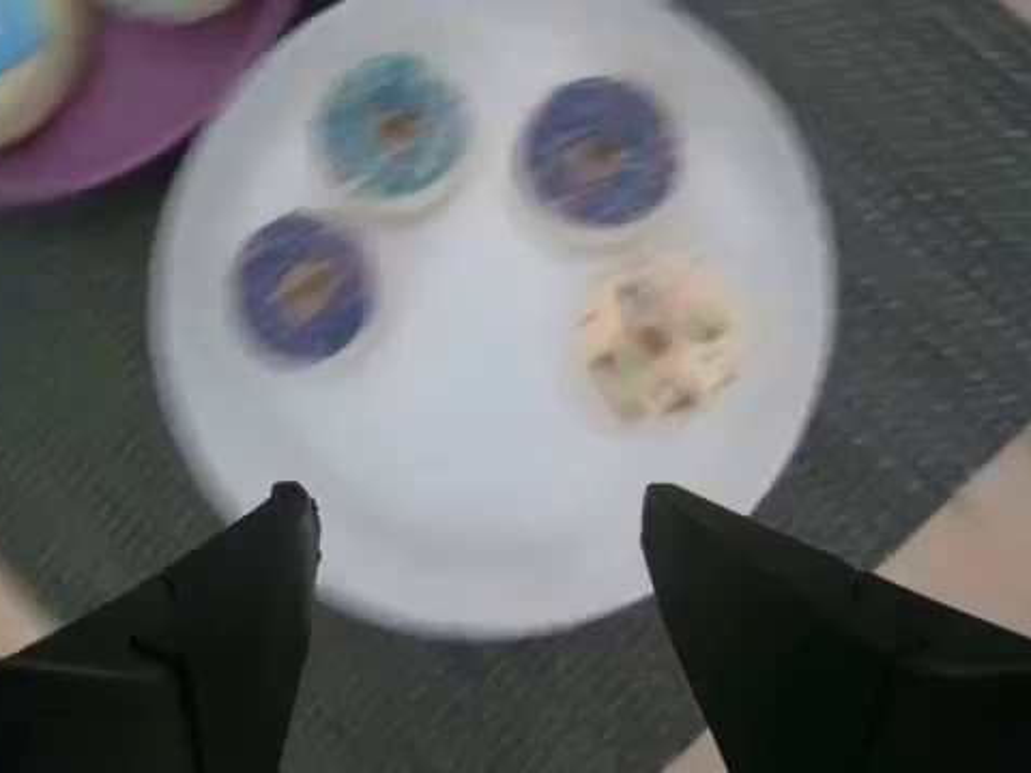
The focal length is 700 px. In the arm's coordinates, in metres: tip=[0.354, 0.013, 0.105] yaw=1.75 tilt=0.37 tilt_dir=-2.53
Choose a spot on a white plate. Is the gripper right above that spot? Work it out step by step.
White plate: pixel (458, 484)
Spot straight below the gripper: (507, 447)
Gap right in the picture ≈ -0.015 m
Gap up in the picture ≈ -0.011 m
Picture right, in the arm's axes = (cos(yaw), sin(yaw)) = (cos(1.75), sin(1.75)) = (-0.178, 0.984)
Picture up, in the arm's axes = (-sin(yaw), cos(yaw)) = (-0.984, -0.178)
Move = gap right × picture right + gap up × picture up = -0.015 × (-0.178, 0.984) + (-0.011) × (-0.984, -0.178) = (0.013, -0.013) m
Goal = tip + move = (0.354, 0.013) + (0.013, -0.013) = (0.367, 0.000) m
Length of the move = √(0.013² + (-0.013)²) = 0.018 m
Lined up (within 0.02 m)? 0.018 < 0.02, so yes
